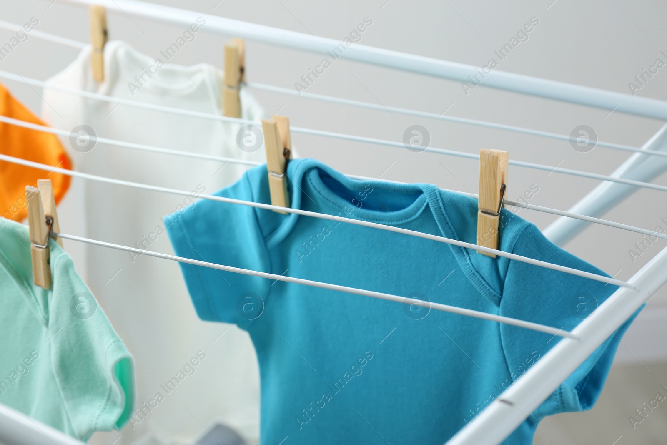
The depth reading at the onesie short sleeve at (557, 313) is 56.7cm.
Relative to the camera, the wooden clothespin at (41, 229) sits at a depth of 55.9cm.
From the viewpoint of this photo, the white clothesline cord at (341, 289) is 51.7cm away.
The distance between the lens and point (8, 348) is 60.4cm.
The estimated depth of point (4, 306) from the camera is 59.7cm.
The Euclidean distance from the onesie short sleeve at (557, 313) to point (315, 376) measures 19.2cm.
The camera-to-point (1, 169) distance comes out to 73.0cm.
